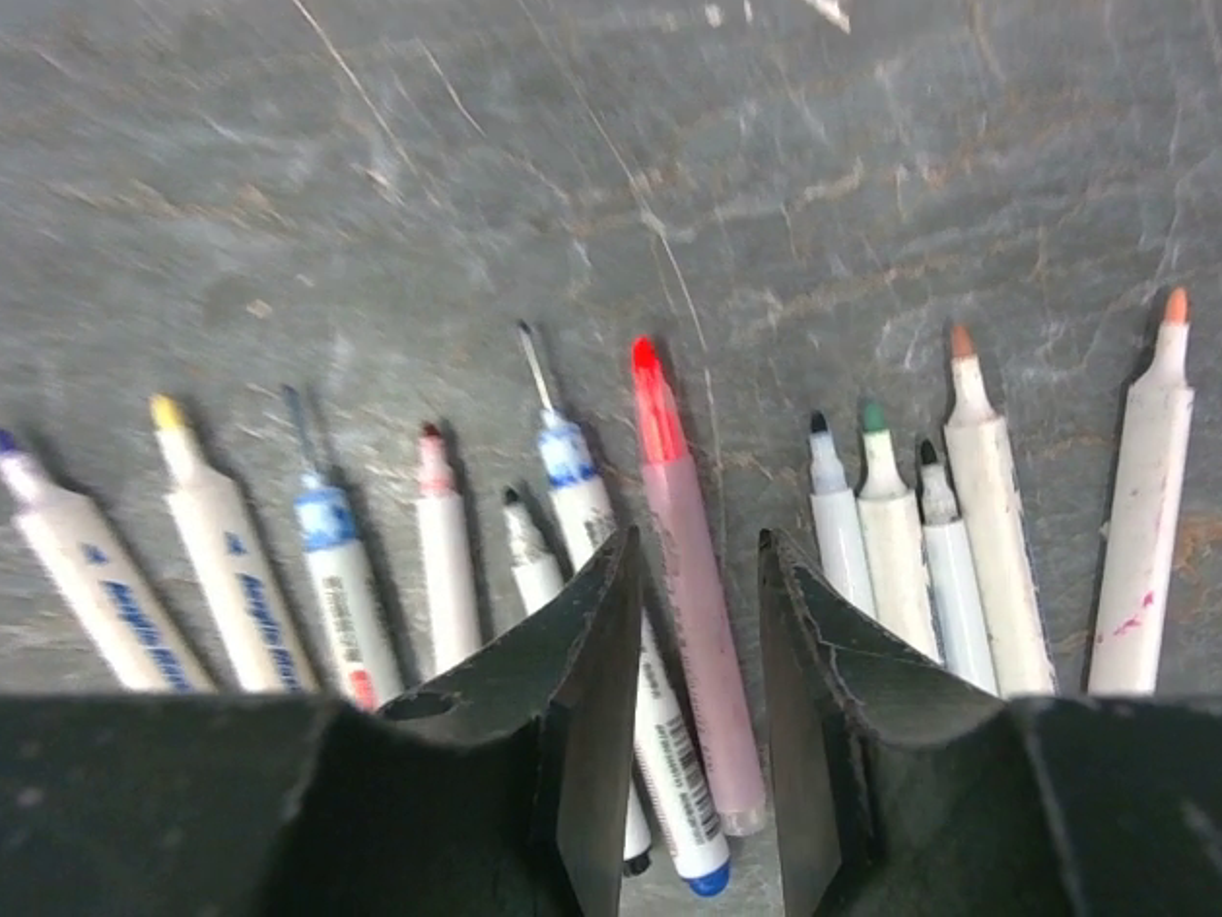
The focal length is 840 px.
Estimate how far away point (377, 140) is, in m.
0.176
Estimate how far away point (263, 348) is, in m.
0.178
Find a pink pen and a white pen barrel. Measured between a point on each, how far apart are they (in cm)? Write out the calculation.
Pink pen: pixel (669, 465), depth: about 17.4 cm
White pen barrel: pixel (842, 546), depth: about 17.6 cm
Difference across the image: about 4.0 cm
Depth difference = 17.6 - 17.4 = 0.2 cm
Distance = sqrt(difference across the image^2 + depth difference^2) = sqrt(4.0^2 + 0.2^2) = 4.0 cm
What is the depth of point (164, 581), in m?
0.181
